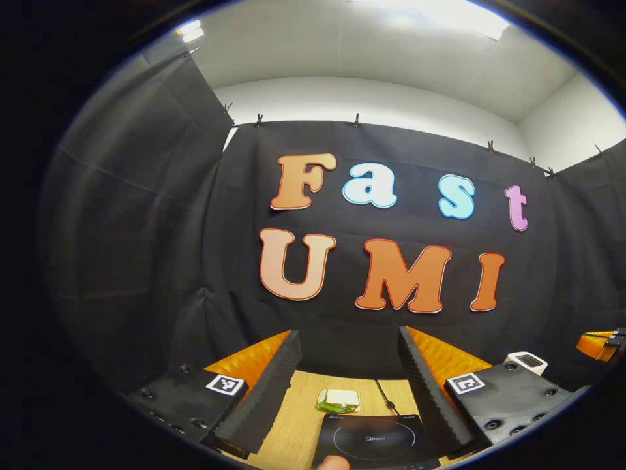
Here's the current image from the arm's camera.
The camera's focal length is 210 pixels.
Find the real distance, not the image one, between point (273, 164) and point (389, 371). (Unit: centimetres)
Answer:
117 cm
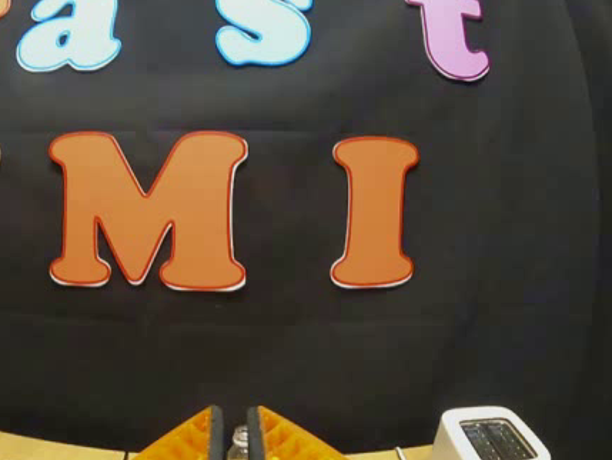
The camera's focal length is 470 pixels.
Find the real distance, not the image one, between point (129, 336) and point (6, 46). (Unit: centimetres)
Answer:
67 cm
